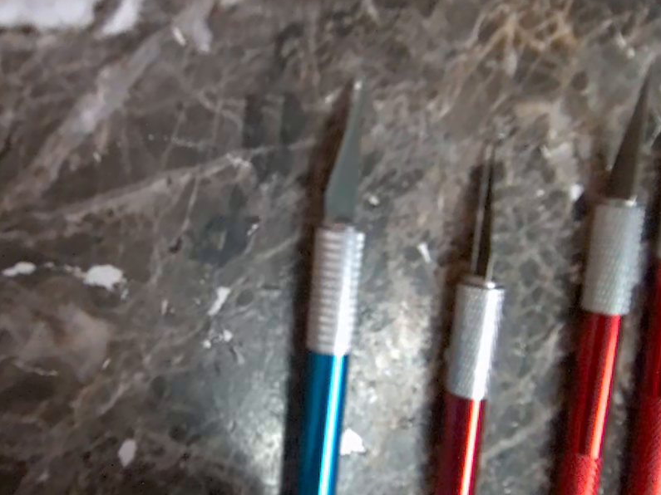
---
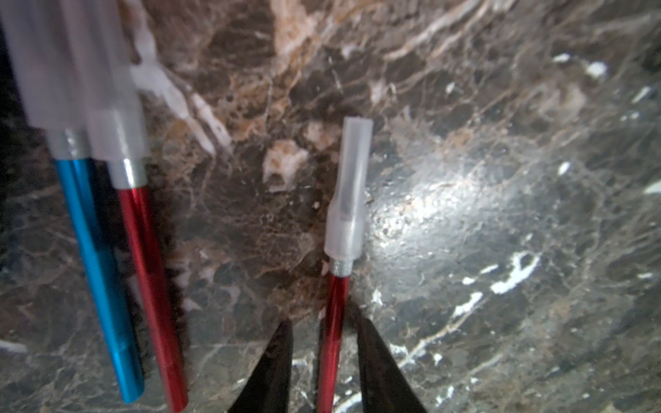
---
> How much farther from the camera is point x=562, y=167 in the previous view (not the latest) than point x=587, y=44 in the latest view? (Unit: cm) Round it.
5 centimetres
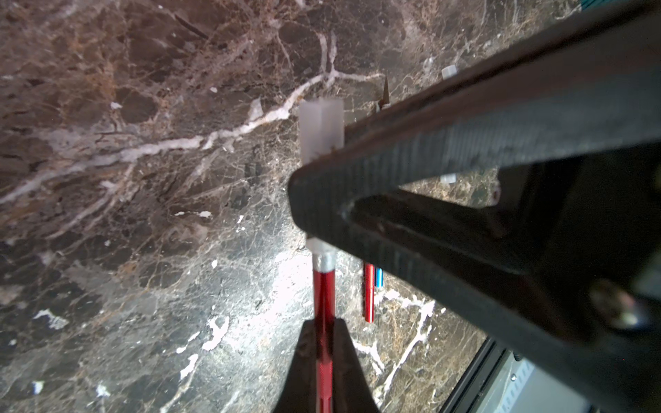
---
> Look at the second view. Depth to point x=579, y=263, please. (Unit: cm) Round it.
10 centimetres
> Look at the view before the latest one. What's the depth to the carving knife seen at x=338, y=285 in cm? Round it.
8 centimetres
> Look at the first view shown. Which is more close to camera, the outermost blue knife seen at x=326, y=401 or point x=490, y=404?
the outermost blue knife seen at x=326, y=401
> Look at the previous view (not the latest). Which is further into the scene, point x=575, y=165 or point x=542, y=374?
point x=542, y=374
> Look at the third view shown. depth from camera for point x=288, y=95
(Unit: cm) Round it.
15 centimetres
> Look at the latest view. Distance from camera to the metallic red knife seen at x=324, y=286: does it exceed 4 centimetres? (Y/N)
Y
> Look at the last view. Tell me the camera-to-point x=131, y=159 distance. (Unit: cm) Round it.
12 centimetres
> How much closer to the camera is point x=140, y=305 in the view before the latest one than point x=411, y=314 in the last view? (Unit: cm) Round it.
13 centimetres
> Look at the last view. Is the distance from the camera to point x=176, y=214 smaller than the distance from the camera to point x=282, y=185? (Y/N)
Y
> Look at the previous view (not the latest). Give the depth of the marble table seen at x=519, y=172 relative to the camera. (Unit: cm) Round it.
8 centimetres
